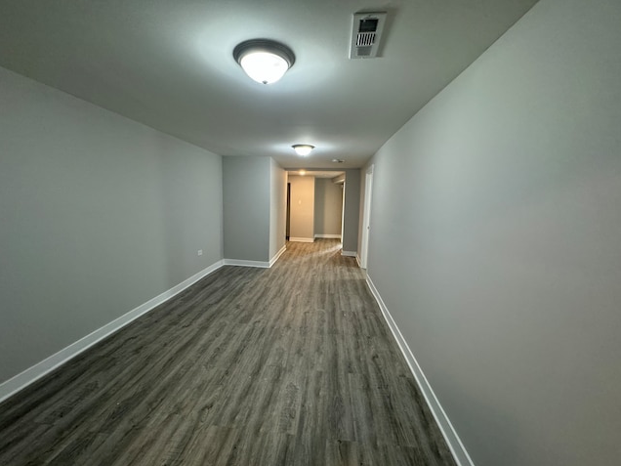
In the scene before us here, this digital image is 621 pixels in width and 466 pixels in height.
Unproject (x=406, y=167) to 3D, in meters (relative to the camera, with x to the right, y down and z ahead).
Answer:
(1.05, -0.72, 2.58)

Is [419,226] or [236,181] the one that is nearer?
[419,226]

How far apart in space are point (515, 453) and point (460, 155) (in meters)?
1.55

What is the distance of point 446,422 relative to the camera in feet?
5.15

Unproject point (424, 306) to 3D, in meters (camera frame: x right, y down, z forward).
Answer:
(0.97, 0.63, 2.01)

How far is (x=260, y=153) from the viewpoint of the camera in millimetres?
4688

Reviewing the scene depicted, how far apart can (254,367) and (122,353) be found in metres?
1.34

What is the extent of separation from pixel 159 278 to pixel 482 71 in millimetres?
4073

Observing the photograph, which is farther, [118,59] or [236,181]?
[236,181]

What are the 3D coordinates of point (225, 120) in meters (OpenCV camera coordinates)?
(-0.95, -1.25, 2.63)

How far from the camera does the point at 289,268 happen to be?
211 inches

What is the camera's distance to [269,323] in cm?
297

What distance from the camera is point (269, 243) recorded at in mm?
5262

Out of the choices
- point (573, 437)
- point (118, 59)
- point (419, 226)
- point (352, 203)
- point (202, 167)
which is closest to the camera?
point (573, 437)

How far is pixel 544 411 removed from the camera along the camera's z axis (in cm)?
90

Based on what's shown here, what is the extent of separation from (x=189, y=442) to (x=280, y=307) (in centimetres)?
201

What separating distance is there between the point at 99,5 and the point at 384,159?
129 inches

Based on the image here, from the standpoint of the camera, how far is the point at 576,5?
825 millimetres

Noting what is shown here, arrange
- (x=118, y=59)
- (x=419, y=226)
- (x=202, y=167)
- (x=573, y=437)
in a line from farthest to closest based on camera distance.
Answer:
(x=202, y=167) → (x=419, y=226) → (x=118, y=59) → (x=573, y=437)

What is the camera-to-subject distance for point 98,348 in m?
2.37

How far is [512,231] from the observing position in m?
1.09

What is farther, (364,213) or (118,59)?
(364,213)

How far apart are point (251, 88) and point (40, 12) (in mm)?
1080
